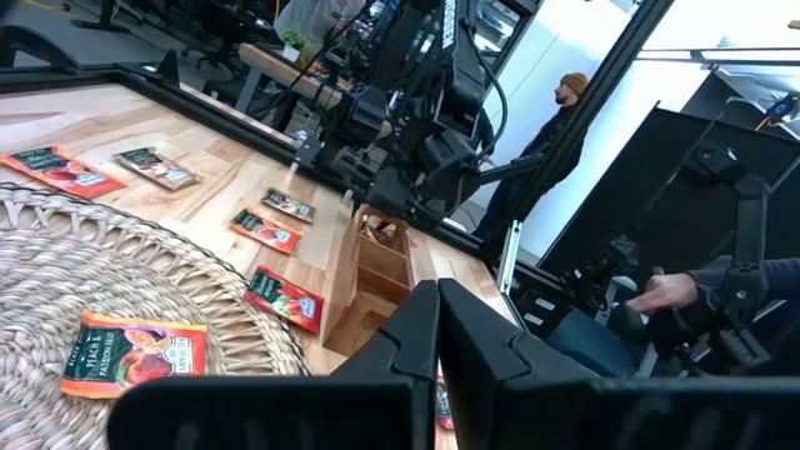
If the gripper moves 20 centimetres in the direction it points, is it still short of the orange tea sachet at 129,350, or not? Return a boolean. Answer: False
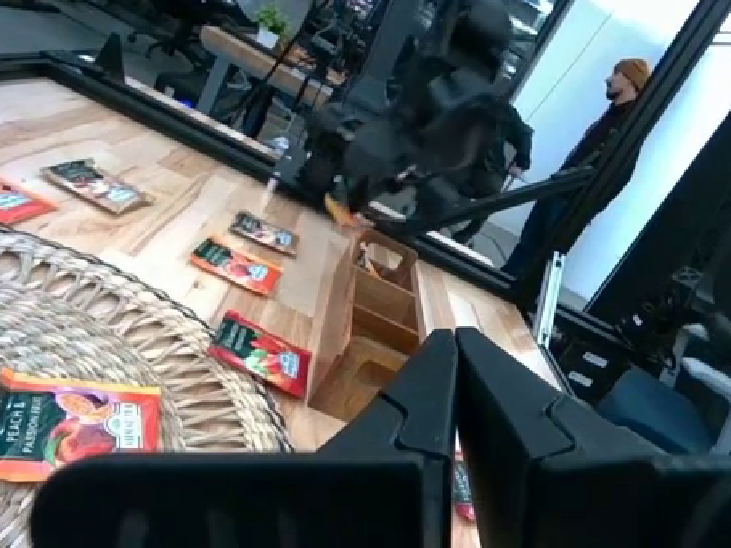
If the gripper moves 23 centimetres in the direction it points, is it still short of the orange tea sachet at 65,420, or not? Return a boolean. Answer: False
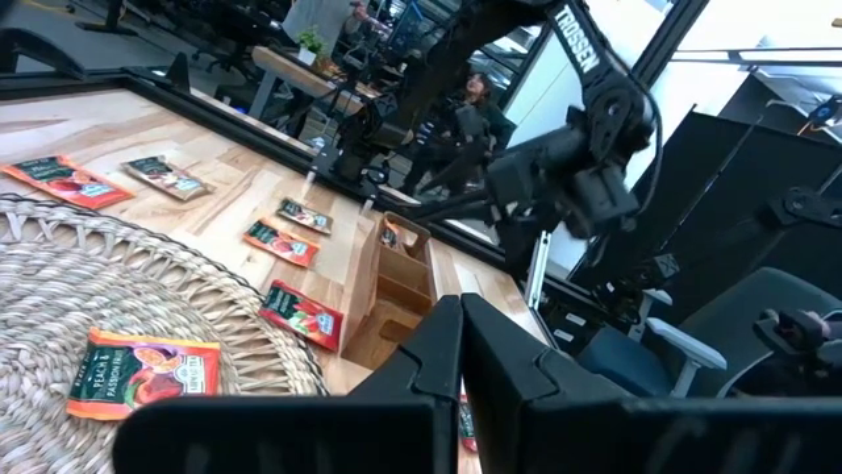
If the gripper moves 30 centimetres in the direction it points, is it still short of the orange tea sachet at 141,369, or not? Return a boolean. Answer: False
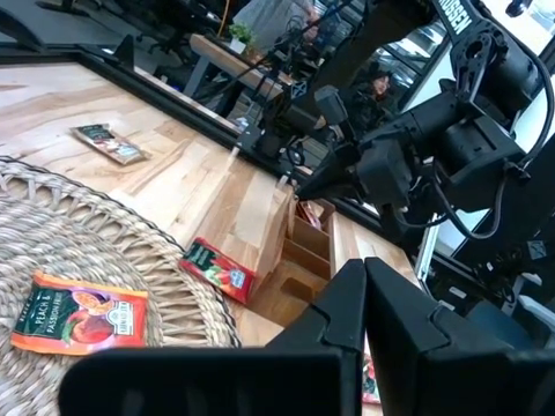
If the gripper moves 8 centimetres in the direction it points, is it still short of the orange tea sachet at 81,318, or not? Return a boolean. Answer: True
